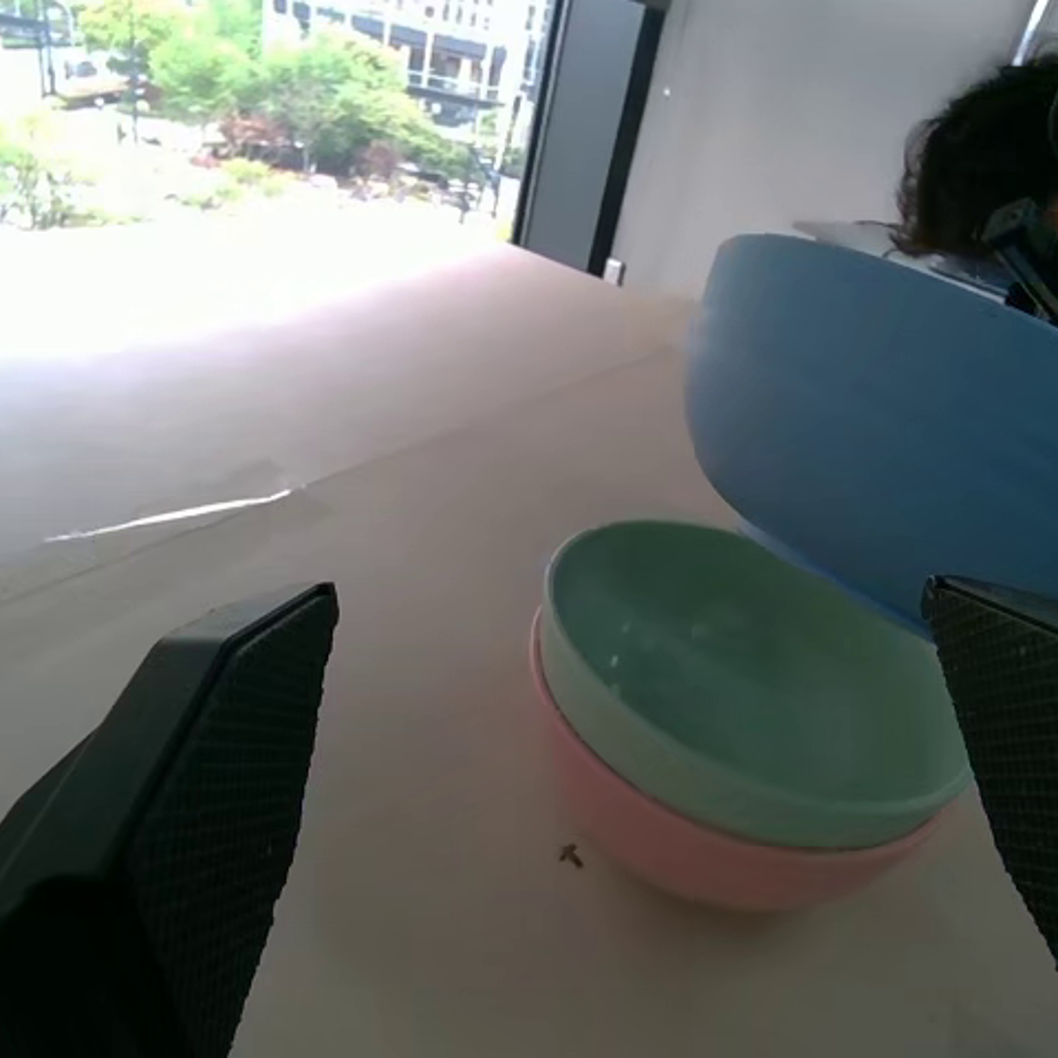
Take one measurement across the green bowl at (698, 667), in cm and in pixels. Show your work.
True size ≈ 12.2 cm
Opposite edges: (545, 586), (948, 800)
Size in pixels = sqrt((948 - 545)^2 + (800 - 586)^2) = 456 px
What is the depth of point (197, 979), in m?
0.07
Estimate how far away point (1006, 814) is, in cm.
8.5
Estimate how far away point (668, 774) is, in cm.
21.2
